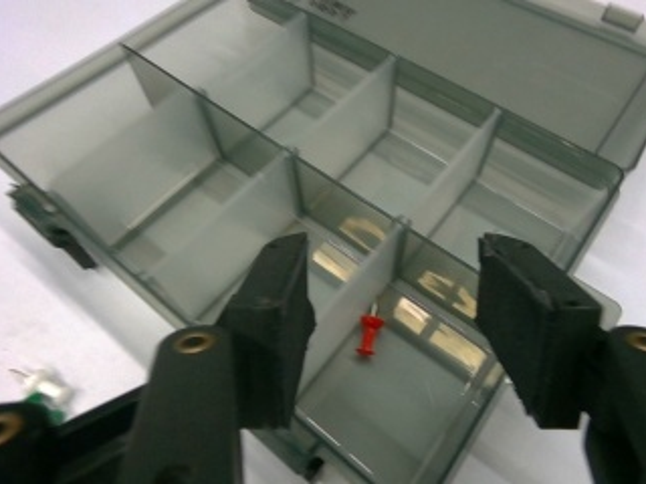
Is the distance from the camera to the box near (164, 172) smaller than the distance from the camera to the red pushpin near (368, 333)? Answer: No
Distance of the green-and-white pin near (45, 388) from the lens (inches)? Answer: The depth is 6.2in.
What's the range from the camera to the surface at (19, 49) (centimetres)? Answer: I'd say 25.7cm.
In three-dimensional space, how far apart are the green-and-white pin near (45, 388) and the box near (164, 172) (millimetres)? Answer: Roughly 88mm.
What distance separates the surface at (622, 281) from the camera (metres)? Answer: Close to 0.163m.
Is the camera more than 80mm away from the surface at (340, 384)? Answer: Yes
